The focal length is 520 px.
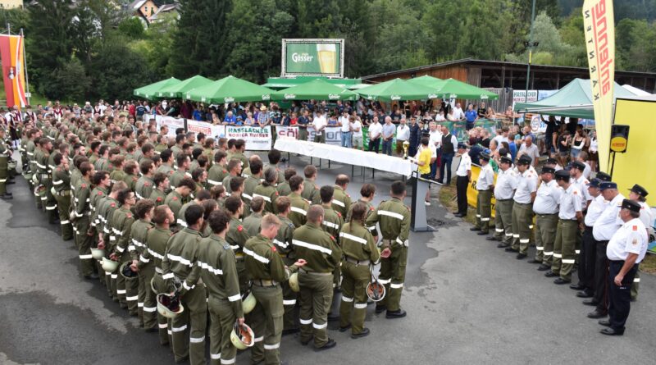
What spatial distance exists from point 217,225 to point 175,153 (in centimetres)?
784

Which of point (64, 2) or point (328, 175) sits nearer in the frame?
point (328, 175)

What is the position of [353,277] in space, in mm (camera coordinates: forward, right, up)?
(6848, 341, -1255)

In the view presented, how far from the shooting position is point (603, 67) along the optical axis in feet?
32.5

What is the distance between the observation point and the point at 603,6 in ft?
32.0

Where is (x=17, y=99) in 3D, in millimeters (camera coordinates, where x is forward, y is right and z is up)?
(26250, -15693, 4188)

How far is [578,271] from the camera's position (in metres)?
8.70

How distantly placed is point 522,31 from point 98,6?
166ft

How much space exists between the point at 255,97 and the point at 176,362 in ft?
48.5

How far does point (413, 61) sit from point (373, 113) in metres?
33.0

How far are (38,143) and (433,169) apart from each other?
10686 mm

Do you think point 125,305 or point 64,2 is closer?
point 125,305

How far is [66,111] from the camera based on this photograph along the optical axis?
24.4m

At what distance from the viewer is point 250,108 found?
84.2ft

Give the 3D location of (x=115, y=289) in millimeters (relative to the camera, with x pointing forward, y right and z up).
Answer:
(8219, -3369, -1688)

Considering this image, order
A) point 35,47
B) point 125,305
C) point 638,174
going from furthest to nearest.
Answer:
point 35,47
point 638,174
point 125,305

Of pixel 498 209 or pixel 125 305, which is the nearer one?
pixel 125 305

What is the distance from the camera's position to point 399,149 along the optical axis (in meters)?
19.1

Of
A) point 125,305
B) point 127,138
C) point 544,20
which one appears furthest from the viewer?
point 544,20

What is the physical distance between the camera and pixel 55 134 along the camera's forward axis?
53.1 feet

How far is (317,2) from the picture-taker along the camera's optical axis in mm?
52000

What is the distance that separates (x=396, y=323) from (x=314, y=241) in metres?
2.11

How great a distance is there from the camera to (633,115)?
32.7ft
